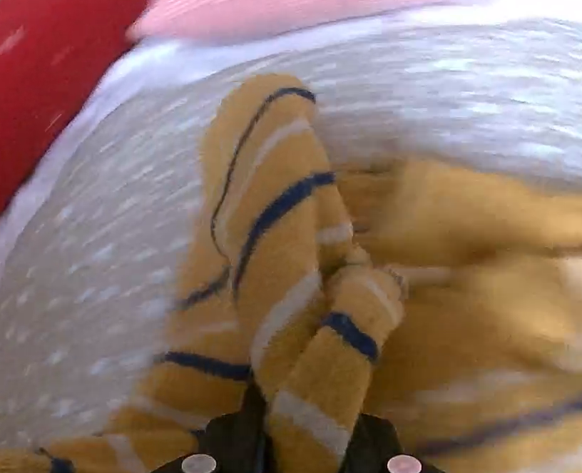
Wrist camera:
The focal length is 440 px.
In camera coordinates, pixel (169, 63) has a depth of 53.5 centimetres.
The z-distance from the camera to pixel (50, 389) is 27.1 centimetres.
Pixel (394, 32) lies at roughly 39.3 centimetres from the camera.
